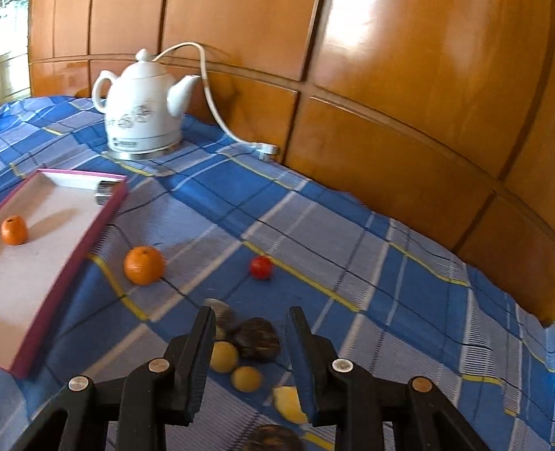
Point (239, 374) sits 197 mm from the camera.
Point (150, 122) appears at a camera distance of 395 mm.
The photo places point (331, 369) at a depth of 76 mm.
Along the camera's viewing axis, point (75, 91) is 728 mm out.
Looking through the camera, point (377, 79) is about 371 mm away.
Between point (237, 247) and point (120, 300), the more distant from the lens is point (237, 247).
